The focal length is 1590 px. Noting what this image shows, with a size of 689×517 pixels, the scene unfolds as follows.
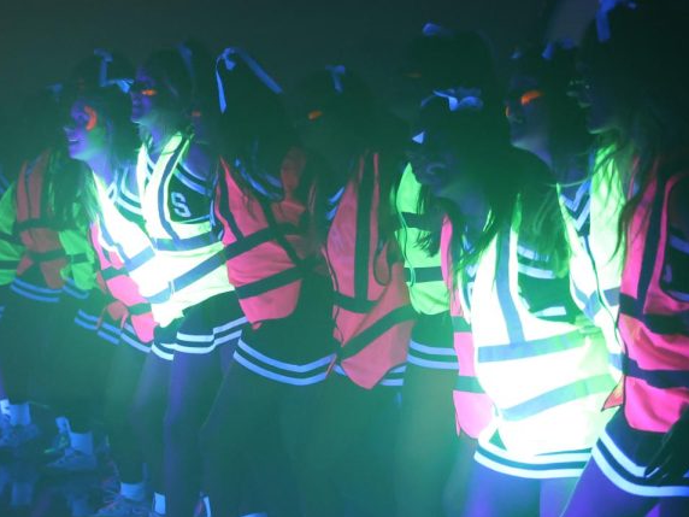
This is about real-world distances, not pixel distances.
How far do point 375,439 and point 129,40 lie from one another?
17.7ft

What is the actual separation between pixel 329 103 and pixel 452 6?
259cm

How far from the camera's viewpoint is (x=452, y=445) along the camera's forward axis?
17.0 feet

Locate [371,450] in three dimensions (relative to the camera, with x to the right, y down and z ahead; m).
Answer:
(0.10, 0.70, 5.80)

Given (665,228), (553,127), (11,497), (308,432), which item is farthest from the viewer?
(11,497)

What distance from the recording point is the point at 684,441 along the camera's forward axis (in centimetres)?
351

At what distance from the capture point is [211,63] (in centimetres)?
600

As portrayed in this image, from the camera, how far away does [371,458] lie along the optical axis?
5849 millimetres

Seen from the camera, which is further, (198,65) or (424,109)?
(198,65)

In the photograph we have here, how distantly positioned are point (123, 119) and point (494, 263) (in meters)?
2.93

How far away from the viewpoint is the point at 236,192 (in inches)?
223

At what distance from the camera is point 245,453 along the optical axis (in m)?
5.80

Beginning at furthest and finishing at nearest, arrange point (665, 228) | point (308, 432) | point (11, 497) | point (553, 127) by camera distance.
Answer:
point (11, 497) → point (308, 432) → point (553, 127) → point (665, 228)

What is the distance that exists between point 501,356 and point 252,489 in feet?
6.92

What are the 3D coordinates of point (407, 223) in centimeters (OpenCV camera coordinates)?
(20, -11, 522)

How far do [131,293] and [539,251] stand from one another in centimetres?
305

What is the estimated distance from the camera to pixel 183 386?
5.95 meters

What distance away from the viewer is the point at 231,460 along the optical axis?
5.78 metres

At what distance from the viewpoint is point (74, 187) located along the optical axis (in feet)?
27.1

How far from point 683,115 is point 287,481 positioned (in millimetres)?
2695

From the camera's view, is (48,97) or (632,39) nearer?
(632,39)

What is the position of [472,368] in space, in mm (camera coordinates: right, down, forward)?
(378, 325, 4758)

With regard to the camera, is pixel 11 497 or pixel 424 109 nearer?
pixel 424 109
